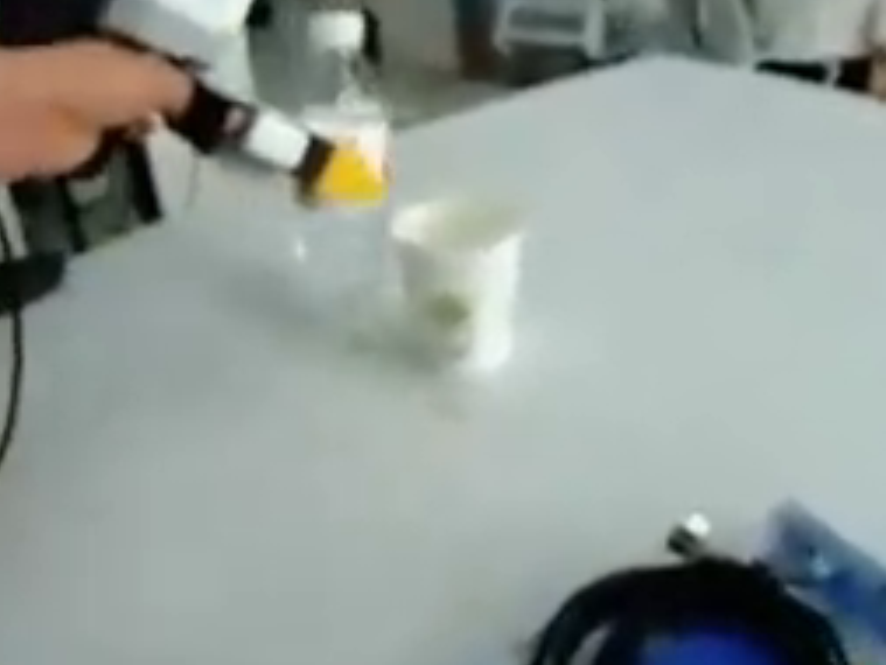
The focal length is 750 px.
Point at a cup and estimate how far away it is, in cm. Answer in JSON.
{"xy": [453, 285], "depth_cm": 37.8}
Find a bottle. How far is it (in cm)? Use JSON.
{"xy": [337, 232], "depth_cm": 42.7}
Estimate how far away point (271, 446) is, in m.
0.38
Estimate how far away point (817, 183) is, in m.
0.61
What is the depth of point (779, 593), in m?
0.23
